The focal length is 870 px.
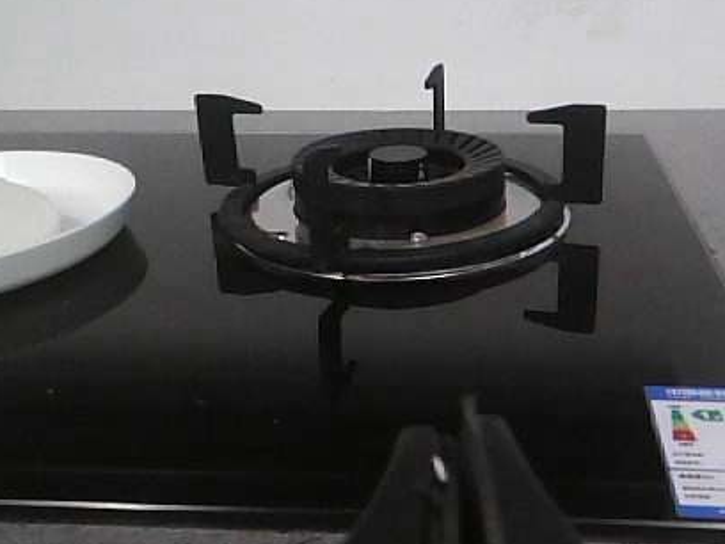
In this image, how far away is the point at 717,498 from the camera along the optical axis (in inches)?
9.38

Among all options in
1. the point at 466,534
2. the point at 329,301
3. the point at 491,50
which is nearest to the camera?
the point at 466,534

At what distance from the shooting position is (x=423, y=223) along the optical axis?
1.345ft

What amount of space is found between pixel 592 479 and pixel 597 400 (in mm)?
42

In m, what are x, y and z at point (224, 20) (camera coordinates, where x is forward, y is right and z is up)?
(0.715, -0.110, 0.203)

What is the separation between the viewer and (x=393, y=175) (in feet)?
1.434

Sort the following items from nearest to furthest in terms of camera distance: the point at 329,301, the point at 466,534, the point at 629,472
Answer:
the point at 466,534, the point at 629,472, the point at 329,301

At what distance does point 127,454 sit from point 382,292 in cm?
13.4

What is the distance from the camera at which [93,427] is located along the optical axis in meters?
0.295

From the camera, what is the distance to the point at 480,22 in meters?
0.686

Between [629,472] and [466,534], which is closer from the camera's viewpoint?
[466,534]

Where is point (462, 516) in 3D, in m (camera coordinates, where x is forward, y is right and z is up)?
(0.094, 0.011, -0.026)

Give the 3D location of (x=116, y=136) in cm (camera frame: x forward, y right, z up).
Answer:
(66.0, -17.9, 10.0)

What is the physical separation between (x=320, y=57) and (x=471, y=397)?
1.577 feet

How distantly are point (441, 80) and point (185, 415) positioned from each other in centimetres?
30.7

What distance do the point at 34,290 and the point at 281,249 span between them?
0.352ft

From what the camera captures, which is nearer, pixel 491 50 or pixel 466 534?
pixel 466 534

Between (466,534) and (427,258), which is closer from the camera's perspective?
(466,534)

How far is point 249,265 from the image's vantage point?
0.413m

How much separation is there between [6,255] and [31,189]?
0.094 meters

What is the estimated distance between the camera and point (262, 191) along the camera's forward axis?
48.8cm

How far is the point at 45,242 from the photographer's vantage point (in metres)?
0.399

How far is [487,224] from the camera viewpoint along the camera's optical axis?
423mm
